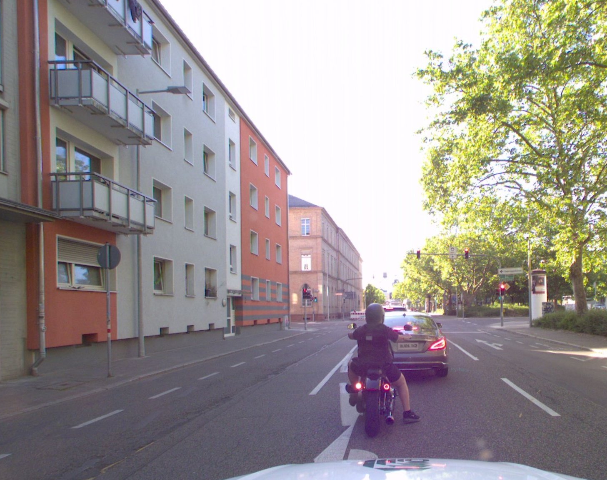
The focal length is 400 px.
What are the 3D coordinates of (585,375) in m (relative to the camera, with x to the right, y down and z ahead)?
(6.04, 2.80, 7.34)

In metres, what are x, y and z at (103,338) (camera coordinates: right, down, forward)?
(-5.61, 2.92, 13.01)

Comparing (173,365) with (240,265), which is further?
(240,265)

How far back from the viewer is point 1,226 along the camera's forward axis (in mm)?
10765

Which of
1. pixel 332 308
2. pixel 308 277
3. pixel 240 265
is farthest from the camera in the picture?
pixel 332 308

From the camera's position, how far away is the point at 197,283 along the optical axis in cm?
1859

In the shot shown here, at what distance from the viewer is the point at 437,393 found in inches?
259

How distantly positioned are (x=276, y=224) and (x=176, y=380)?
824 inches

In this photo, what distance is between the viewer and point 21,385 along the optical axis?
975 cm

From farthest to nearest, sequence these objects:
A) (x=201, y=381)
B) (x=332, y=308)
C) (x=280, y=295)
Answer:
(x=332, y=308) > (x=280, y=295) > (x=201, y=381)

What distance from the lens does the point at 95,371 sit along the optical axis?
11.3 meters

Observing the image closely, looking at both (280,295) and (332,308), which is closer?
(280,295)

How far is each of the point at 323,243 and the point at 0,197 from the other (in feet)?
136

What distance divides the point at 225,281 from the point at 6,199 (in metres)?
11.0

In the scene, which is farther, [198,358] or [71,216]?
[198,358]

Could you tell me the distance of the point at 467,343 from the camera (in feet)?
49.3

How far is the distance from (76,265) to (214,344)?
6913mm

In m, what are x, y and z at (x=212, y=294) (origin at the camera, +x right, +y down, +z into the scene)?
(-3.98, 2.55, 19.87)

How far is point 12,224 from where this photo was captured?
11.1 m

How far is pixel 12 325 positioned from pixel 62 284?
6.19 feet

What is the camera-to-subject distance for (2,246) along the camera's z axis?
10.7 m

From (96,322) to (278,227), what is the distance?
18826 millimetres

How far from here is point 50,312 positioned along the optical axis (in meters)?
11.4
